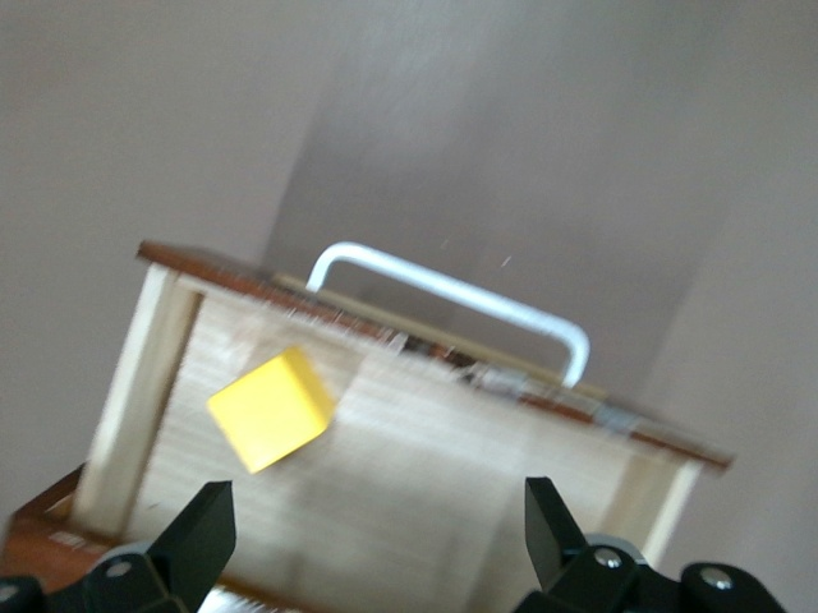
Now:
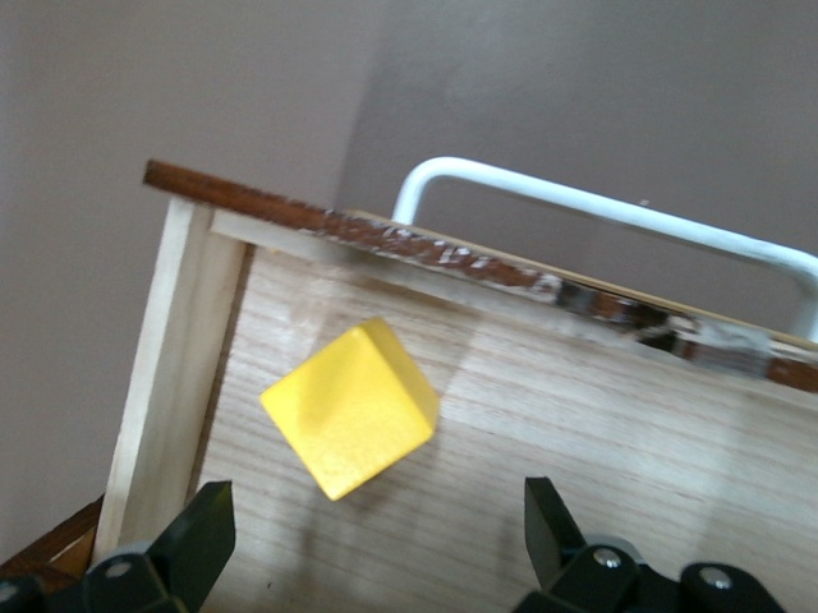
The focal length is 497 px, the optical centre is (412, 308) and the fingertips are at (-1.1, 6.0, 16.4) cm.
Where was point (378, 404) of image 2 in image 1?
[289, 409]
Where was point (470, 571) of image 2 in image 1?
[352, 525]
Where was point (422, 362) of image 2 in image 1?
[325, 378]
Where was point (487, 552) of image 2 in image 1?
[365, 513]
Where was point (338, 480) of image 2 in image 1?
[258, 460]
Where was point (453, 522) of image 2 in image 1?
[342, 490]
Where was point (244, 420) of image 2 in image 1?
[191, 413]
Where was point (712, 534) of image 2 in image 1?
[517, 498]
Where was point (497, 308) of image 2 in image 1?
[373, 348]
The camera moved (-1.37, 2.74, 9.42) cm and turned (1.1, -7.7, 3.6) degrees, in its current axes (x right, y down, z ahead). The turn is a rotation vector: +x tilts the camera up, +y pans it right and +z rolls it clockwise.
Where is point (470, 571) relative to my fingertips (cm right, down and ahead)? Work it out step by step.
In image 1: (352, 525)
Lens distortion: small
Without the rotation = (352, 525) rotated by (-1.1, 7.7, -3.6) degrees = (433, 537)
Shift in x = 433 - 470 = -37 px
Pixels from centre = 433 - 412 = 21 px
Depth = (focal length · move right - pixels from centre · move ahead) / shift = (497 · (-1.37) - 21 · 9.42) / (-37) = (-680.89 - 197.82) / (-37) = -878.71 / (-37) = 23.7 cm
Right of the camera = (x - centre x) · depth / focal length = (470 - 412) · 23.7 / 497 = 2.8 cm
Down from the camera = (y - centre y) · depth / focal length = (571 - 308) · 23.7 / 497 = 12.5 cm
From the fingertips = (right, down, depth) - fingertips = (2.8, 12.5, 23.7) - (-1.1, 6.0, 16.4) = (3.9, 6.5, 7.3) cm
Between the fingers? no
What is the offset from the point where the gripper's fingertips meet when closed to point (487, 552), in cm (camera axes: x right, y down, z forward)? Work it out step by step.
In image 1: (365, 513)
Lens distortion: small
Without the rotation = (365, 513) rotated by (-1.1, 7.7, -3.6) degrees = (445, 524)
Shift in x = 445 - 487 = -42 px
Pixels from centre = 445 - 412 = 33 px
Depth = (focal length · move right - pixels from centre · move ahead) / shift = (497 · (-1.37) - 33 · 9.42) / (-42) = (-680.89 - 310.86) / (-42) = -991.75 / (-42) = 23.6 cm
Right of the camera = (x - centre x) · depth / focal length = (487 - 412) · 23.6 / 497 = 3.6 cm
Down from the camera = (y - centre y) · depth / focal length = (552 - 308) · 23.6 / 497 = 11.6 cm
From the fingertips = (right, down, depth) - fingertips = (3.6, 11.6, 23.6) - (-1.1, 6.0, 16.4) = (4.7, 5.6, 7.2) cm
Between the fingers? no
